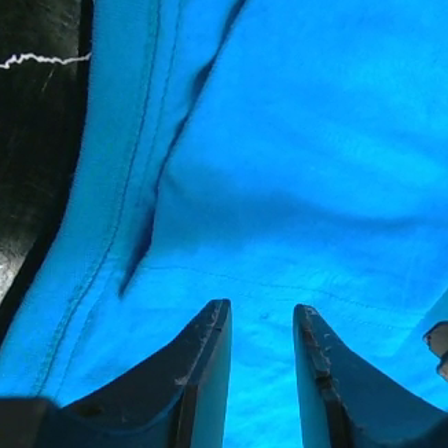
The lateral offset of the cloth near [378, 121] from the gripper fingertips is 4 cm to the right.
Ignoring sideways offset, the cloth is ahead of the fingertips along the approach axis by 8 cm.
